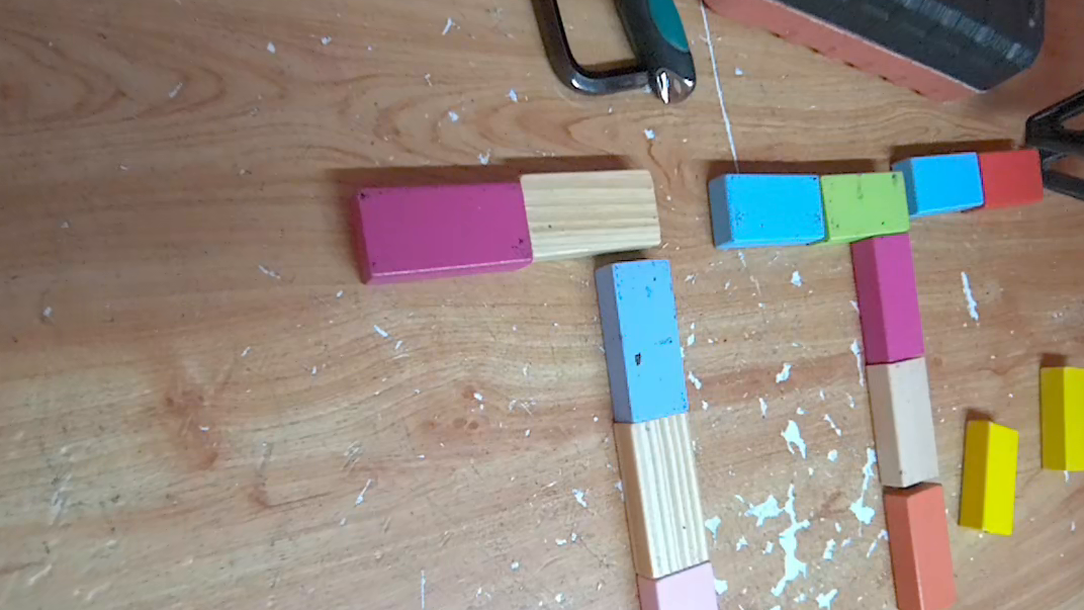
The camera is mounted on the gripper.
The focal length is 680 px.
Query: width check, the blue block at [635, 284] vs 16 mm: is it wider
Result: yes
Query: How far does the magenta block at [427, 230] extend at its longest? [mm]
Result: I make the magenta block at [427, 230] about 61 mm.
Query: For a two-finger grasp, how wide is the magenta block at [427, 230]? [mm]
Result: 29 mm or so.
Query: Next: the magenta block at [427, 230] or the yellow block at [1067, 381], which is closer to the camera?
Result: The magenta block is closer to the camera.
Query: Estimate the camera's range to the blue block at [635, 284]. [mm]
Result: 272 mm, roughly.
